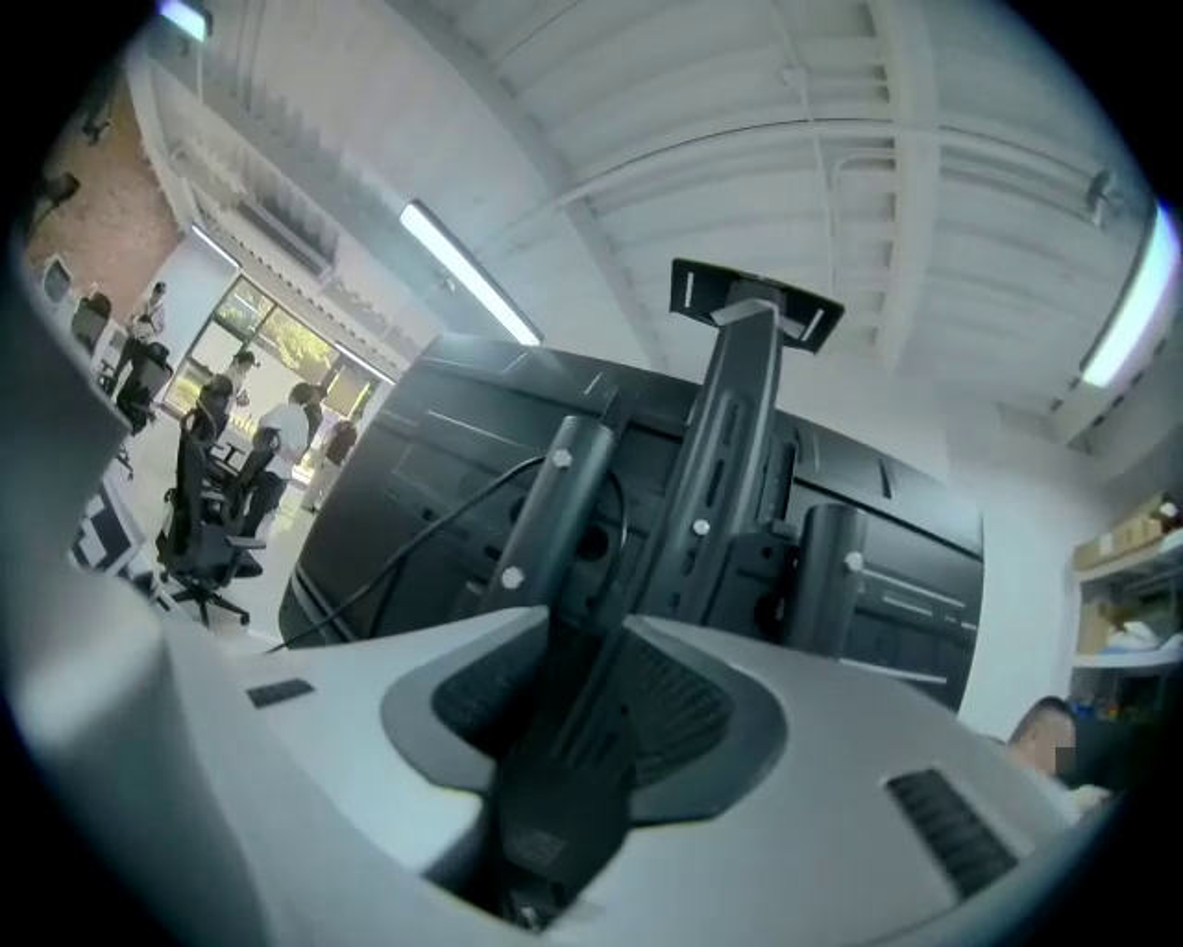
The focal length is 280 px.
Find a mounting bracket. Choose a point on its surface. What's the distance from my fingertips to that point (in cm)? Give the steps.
Where the fingertips would meet: pixel (573, 600), depth ≈ 10.7 cm
Mounting bracket: pixel (555, 507), depth ≈ 19.7 cm
Forward = object depth - fingertip depth = 19.7 - 10.7 = 9.0 cm
Right of the fingertips ≈ -1.8 cm
Down from the fingertips ≈ -2.5 cm
Distance = √(forward² + right² + down²) = √(9.0² + (-1.8)² + (-2.5)²) = 9.5 cm
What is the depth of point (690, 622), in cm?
19.5
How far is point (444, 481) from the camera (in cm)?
27.9
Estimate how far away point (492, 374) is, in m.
0.455
